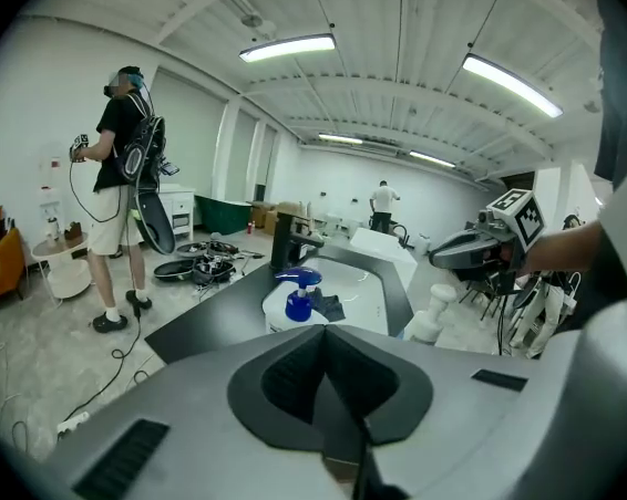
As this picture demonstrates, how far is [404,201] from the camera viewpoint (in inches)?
170.11

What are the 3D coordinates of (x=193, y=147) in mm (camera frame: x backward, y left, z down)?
(-2268, 2102, -1753)

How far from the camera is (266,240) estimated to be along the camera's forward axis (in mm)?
3074

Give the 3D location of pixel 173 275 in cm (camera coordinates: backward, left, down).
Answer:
(-133.2, 133.3, 25.7)

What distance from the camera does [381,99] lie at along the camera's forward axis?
81.47 inches

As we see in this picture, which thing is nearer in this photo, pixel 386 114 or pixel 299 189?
pixel 386 114

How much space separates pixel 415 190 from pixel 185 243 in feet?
17.87

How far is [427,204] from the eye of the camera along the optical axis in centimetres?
411.2

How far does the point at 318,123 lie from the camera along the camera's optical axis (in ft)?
11.62

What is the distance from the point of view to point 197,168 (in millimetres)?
2522

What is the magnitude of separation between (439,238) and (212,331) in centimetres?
550.1

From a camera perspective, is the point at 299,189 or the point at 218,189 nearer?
the point at 218,189

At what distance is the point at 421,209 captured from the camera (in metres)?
4.20

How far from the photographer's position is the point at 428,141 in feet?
9.37

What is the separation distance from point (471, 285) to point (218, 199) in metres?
5.50

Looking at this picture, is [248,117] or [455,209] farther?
[455,209]

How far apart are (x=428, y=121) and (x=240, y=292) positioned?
3.82 metres

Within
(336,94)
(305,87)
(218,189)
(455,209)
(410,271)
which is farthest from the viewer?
(455,209)

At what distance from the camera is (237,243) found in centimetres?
264.1

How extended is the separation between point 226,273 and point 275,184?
11.790 feet

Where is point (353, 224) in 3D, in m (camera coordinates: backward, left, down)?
(-4.872, -1.208, -0.779)

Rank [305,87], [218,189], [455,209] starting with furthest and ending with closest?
[455,209] → [218,189] → [305,87]

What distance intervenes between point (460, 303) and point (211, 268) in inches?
136.78
